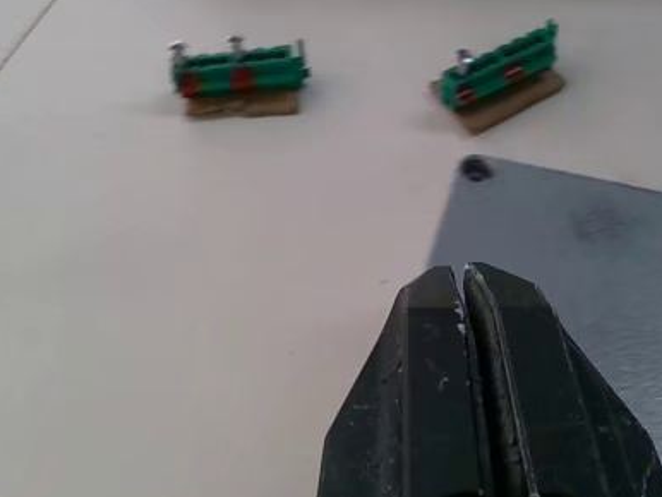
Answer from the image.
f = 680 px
Query: How far into the scene is the lid located at [625, 338], counting from the camera (centimeters)?
Result: Around 12.1 cm.
Query: Who's farther from the camera here, point [366, 480] or point [349, 113]?
Result: Point [349, 113].
Query: Of point [595, 304] and point [455, 384], which sits deeper in the scene?
Result: Point [595, 304].
Query: Say the depth of point [450, 134]. Report lengths in centimeters.
Result: Around 22.4 cm.
